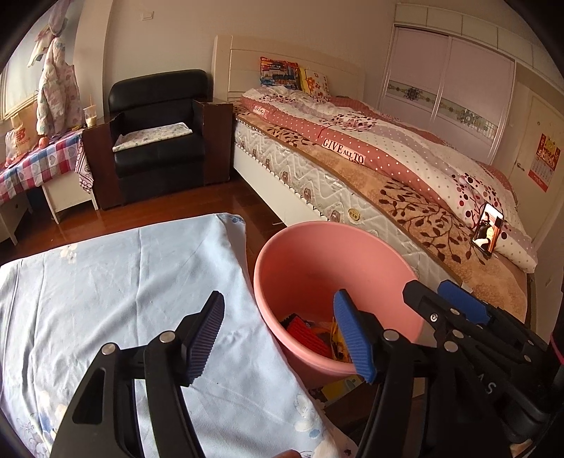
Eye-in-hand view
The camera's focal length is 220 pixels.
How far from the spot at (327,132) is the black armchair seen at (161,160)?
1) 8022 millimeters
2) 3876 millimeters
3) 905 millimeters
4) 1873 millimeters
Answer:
3)
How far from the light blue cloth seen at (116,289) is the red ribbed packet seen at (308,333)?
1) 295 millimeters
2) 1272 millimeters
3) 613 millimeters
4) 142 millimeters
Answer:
1)
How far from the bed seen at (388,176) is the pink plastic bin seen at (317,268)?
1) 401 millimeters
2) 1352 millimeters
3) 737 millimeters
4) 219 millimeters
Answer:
1)
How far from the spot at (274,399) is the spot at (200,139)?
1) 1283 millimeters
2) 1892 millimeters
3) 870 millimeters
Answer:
1)
